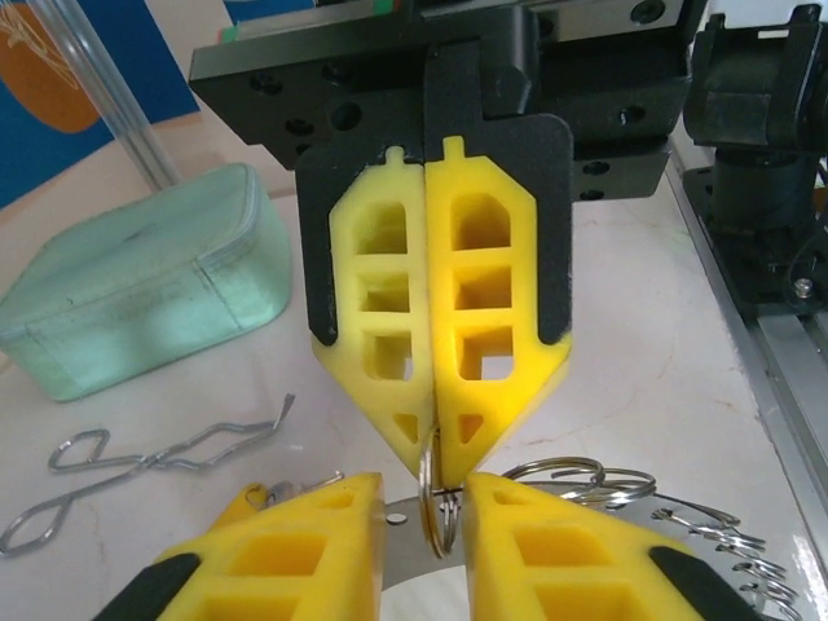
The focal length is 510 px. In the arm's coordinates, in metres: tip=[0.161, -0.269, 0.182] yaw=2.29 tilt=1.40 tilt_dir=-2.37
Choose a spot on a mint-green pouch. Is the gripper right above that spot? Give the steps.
Mint-green pouch: pixel (142, 293)
Going straight down, the gripper lands at: (423, 499)
Error right in the picture ~ -0.272 m
Error up in the picture ~ 0.304 m
Picture right, in the arm's axes = (cos(yaw), sin(yaw)) = (cos(2.29), sin(2.29)) = (-0.659, 0.752)
Picture up, in the arm's axes = (-sin(yaw), cos(yaw)) = (-0.752, -0.659)
Move = error right * picture right + error up * picture up = -0.272 * (-0.659, 0.752) + 0.304 * (-0.752, -0.659) = (-0.049, -0.405) m
New position = tip + move = (0.161, -0.269) + (-0.049, -0.405) = (0.112, -0.674) m
Length of the move = sqrt((-0.049)**2 + (-0.405)**2) = 0.408 m
Lined up (within 0.02 m)? 0.408 >= 0.02, so no
